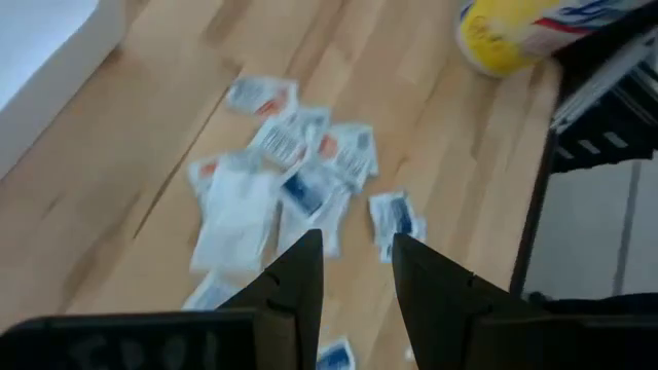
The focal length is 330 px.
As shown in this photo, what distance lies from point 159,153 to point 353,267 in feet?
0.635

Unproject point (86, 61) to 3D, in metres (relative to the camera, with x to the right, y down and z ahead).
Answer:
(-0.172, -0.090, 0.231)

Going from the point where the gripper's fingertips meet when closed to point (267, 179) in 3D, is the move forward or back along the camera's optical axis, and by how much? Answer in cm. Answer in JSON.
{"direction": "forward", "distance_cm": 17.3}

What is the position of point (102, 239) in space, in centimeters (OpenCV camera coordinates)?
(-16.8, 3.8, 24.2)

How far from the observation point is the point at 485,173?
0.393m

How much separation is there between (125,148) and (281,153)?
12.0 centimetres

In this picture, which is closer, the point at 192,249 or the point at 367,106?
the point at 192,249

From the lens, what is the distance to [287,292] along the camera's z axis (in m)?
0.067

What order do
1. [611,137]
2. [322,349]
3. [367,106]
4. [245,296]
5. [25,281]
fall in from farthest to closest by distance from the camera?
1. [611,137]
2. [367,106]
3. [322,349]
4. [25,281]
5. [245,296]

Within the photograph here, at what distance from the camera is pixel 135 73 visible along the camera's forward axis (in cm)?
26.2

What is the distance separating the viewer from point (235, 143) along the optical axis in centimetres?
28.4

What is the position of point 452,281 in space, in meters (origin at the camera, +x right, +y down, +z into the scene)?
(0.026, 0.020, 0.072)

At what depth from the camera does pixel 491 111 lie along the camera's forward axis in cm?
41.0

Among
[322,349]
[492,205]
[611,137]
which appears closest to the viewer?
[322,349]

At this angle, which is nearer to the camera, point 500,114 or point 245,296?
point 245,296

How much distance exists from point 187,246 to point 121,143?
0.093 metres

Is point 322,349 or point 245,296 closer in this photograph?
point 245,296

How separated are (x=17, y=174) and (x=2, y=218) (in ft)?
0.101

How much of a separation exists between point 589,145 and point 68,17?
80.3 centimetres

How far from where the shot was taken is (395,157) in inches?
13.63

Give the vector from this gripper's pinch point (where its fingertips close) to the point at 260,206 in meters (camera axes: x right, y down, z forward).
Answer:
(-0.069, -0.005, 0.167)

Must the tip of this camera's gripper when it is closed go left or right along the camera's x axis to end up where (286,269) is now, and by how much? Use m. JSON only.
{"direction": "left", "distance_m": 0.021}

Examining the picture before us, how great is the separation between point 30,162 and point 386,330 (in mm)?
318

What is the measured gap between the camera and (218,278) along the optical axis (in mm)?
269

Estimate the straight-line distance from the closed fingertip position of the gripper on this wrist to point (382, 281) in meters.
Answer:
0.230

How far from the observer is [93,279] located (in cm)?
23.7

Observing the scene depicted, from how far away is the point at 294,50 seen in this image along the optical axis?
317 millimetres
